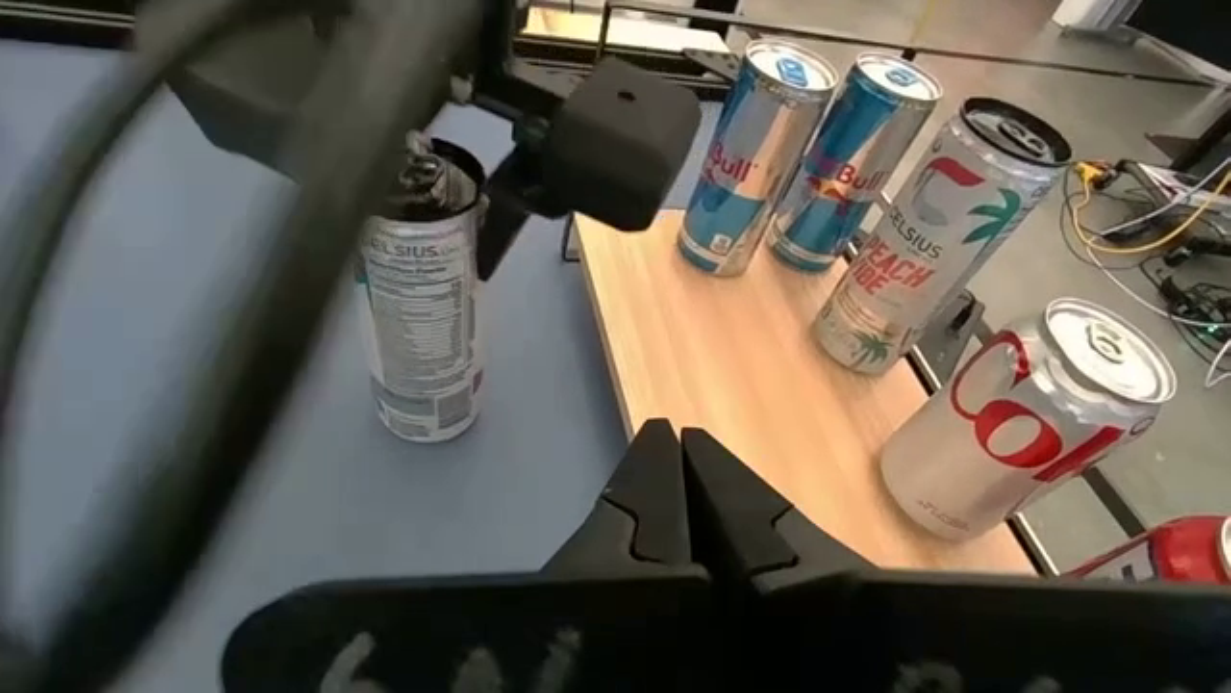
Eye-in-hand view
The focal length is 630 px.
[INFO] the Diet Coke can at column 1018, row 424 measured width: 6.4 cm
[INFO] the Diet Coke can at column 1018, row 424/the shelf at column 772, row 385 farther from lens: the shelf
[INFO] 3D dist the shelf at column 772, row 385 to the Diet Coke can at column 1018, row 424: 13.6 cm
